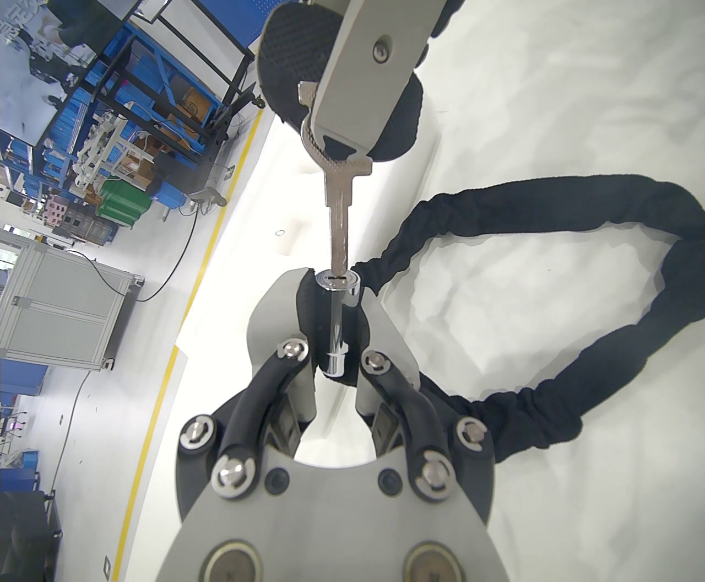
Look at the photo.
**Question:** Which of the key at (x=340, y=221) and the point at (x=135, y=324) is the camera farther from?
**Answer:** point at (x=135, y=324)

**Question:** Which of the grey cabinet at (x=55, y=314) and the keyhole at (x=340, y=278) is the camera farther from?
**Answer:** grey cabinet

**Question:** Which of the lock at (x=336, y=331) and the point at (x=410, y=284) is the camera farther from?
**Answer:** point at (x=410, y=284)

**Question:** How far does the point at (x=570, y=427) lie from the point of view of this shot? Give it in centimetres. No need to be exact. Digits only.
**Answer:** 12

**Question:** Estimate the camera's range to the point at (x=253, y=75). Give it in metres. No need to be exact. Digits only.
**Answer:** 2.71

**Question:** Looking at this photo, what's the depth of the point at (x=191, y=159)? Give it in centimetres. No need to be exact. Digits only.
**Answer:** 214

